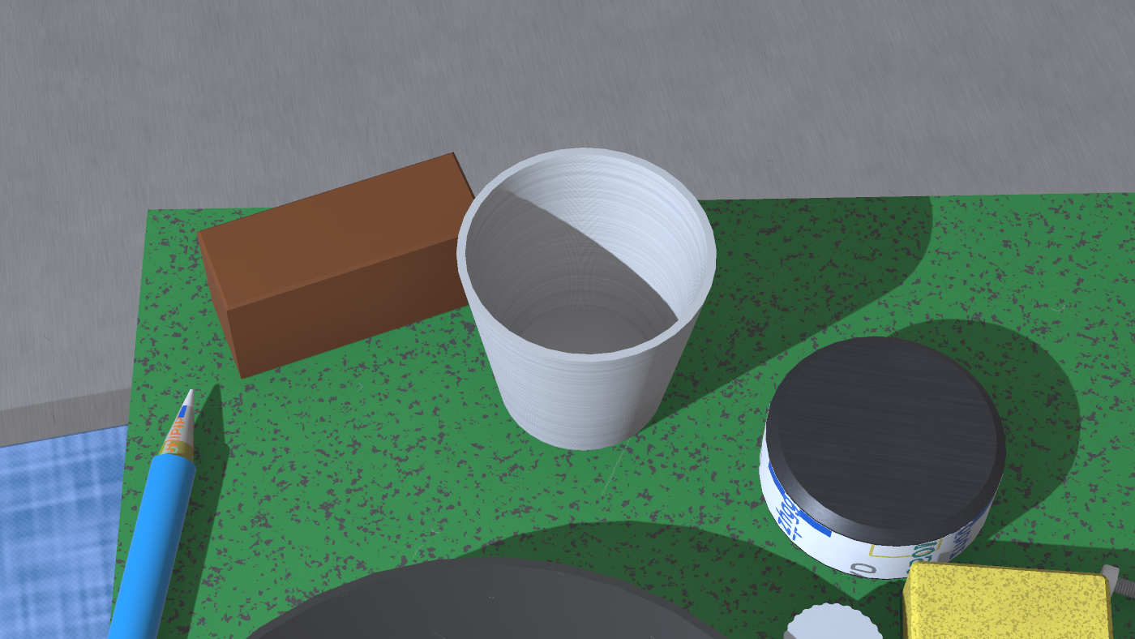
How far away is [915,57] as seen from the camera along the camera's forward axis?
6.412 feet

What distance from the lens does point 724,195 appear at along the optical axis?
1868 mm

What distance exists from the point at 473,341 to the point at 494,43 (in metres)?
1.17

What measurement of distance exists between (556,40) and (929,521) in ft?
4.16

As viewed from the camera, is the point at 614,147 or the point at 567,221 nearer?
the point at 567,221

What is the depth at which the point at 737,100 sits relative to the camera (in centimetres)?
192.5

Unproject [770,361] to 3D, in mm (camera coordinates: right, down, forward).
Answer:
(77, 16, 816)

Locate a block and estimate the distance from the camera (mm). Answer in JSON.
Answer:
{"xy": [338, 264], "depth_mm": 778}

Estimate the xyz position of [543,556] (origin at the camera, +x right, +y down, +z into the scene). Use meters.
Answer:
(-0.009, 0.085, 0.771)

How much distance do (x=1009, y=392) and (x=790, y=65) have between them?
1166mm

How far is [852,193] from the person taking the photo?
1.87m

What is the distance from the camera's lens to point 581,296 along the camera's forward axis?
818 millimetres

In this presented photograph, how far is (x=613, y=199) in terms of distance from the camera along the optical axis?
778mm

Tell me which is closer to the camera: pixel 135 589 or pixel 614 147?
pixel 135 589

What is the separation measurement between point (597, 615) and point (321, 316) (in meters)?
0.16

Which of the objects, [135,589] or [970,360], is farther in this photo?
[970,360]

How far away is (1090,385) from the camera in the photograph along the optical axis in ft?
2.67

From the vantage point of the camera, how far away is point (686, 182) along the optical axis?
6.151 ft
